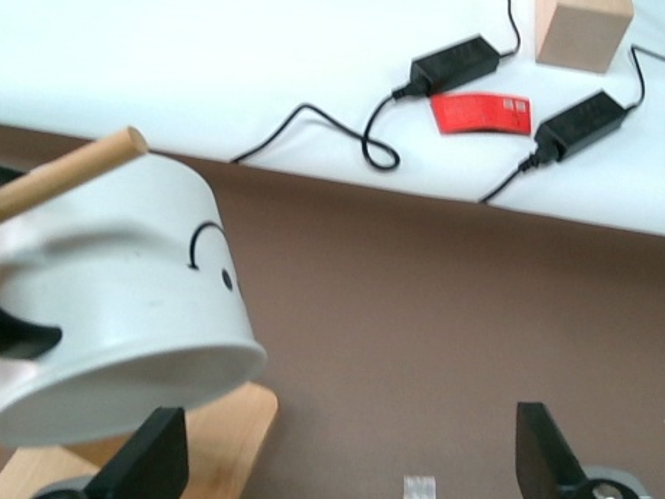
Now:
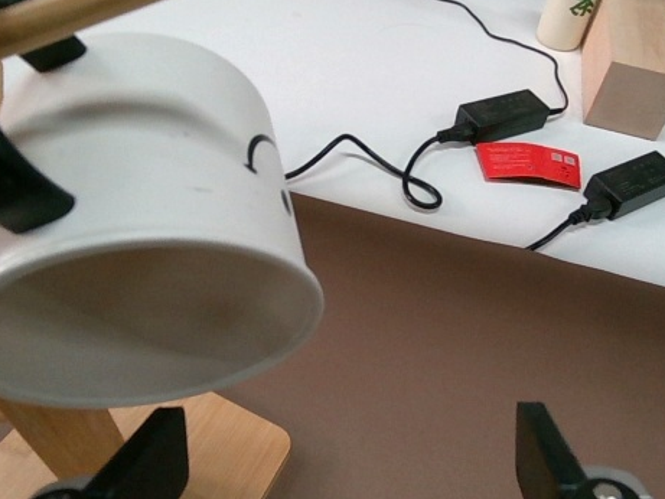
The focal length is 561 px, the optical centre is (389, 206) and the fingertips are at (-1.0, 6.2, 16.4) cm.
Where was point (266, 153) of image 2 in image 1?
[207, 241]
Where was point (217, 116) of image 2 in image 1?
[161, 227]
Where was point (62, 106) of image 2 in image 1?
[38, 241]
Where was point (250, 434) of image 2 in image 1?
[242, 400]
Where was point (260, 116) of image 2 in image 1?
[200, 205]
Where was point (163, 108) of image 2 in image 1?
[117, 234]
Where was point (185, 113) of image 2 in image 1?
[134, 233]
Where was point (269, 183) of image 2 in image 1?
[211, 275]
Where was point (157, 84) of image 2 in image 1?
[109, 210]
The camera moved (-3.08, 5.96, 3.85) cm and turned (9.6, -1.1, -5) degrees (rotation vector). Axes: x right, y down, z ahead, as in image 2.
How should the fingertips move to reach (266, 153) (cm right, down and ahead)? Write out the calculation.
Same point in image 1: (207, 241)
Lens distortion: small
Corrected for the turn = (207, 241) rotated by (-9.6, 1.1, 5) degrees = (208, 321)
Disparity in y = 321 - 153 = 168 px
Pixels from centre = 321 - 206 = 115 px
Depth = (focal length * move down - pixels from centre * move ahead) / disparity = (561 * 5.96 - 115 * 3.85) / 168 = (3343.56 - 442.75) / 168 = 2900.81 / 168 = 17.3 cm
Right of the camera = (x - centre x) * depth / focal length = (266 - 389) * 17.3 / 561 = -3.8 cm
Down from the camera = (y - centre y) * depth / focal length = (153 - 206) * 17.3 / 561 = -1.6 cm
Offset = (right, down, depth) - fingertips = (-3.8, -1.6, 17.3) - (-1.0, 6.2, 16.4) = (-2.8, -7.8, 0.9) cm
Would the fingertips close on that exact spot? no
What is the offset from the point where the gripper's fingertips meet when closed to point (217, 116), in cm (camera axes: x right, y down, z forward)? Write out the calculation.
Same point in image 1: (161, 227)
Lens distortion: small
Corrected for the turn = (161, 227) rotated by (-9.6, 1.1, 5) degrees = (164, 302)
Disparity in y = 302 - 116 = 186 px
Pixels from centre = 302 - 206 = 96 px
Depth = (focal length * move down - pixels from centre * move ahead) / disparity = (561 * 5.96 - 96 * 3.85) / 186 = (3343.56 - 369.6) / 186 = 2973.96 / 186 = 16.0 cm
Right of the camera = (x - centre x) * depth / focal length = (217 - 389) * 16.0 / 561 = -4.9 cm
Down from the camera = (y - centre y) * depth / focal length = (116 - 206) * 16.0 / 561 = -2.6 cm
Offset = (right, down, depth) - fingertips = (-4.9, -2.6, 16.0) - (-1.0, 6.2, 16.4) = (-3.9, -8.8, -0.4) cm
Would the fingertips close on that exact spot? no
